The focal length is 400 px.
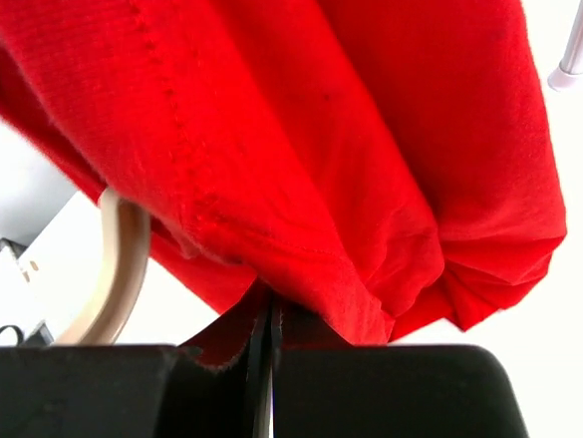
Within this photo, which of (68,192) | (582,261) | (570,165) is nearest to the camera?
(582,261)

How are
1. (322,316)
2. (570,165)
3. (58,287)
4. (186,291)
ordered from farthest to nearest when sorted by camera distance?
(58,287) → (186,291) → (570,165) → (322,316)

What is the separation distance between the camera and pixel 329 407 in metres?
0.03

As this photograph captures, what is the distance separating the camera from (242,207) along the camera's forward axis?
9.5cm

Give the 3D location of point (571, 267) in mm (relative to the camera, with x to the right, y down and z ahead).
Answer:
(222, 39, 309)

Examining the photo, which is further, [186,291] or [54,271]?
[54,271]

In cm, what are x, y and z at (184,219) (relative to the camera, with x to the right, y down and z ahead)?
(-2.5, 0.0, 9.1)

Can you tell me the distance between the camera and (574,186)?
335 mm

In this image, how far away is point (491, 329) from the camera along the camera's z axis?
12.29 inches

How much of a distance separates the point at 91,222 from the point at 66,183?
0.14 m

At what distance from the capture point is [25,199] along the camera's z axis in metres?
0.64

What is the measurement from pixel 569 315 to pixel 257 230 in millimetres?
304

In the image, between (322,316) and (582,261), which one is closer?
(322,316)

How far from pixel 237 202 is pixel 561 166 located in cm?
35.8

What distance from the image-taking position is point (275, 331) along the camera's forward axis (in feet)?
0.28

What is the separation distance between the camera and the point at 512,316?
310mm

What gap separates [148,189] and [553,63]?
0.45 metres

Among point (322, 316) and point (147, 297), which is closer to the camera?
point (322, 316)

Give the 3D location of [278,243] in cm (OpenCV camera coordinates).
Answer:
(-0.3, 0.6, 10.1)

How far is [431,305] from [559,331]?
0.307 ft

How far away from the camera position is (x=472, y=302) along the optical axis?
299 mm

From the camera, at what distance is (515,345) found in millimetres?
301

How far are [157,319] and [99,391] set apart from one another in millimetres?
450
